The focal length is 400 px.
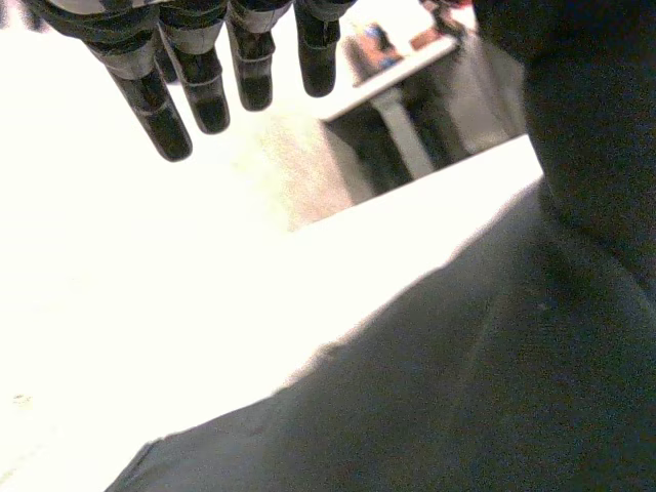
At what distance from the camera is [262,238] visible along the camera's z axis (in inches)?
45.22

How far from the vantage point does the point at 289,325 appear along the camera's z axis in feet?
1.591

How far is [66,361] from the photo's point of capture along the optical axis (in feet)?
2.127

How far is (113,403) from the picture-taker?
1.915 ft

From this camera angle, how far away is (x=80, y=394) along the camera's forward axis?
25.66 inches

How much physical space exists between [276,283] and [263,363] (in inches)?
8.81

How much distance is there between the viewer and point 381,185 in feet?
5.772

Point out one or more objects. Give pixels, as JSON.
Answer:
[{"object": "crumpled dark navy cloth", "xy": [461, 390]}]

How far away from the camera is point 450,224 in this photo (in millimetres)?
483

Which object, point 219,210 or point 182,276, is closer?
point 182,276

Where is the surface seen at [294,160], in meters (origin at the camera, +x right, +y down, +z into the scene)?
(-0.121, -0.314, 1.418)

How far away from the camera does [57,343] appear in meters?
0.647

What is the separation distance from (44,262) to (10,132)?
0.771 ft

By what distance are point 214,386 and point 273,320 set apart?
4.42 inches

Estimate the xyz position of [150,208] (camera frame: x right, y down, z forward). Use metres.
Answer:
(-0.388, -0.089, 0.870)

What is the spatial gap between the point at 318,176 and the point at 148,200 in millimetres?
751

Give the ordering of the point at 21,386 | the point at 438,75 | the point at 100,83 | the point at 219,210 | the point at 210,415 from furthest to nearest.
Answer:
the point at 438,75 → the point at 219,210 → the point at 100,83 → the point at 21,386 → the point at 210,415

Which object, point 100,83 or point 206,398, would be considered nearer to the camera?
point 206,398
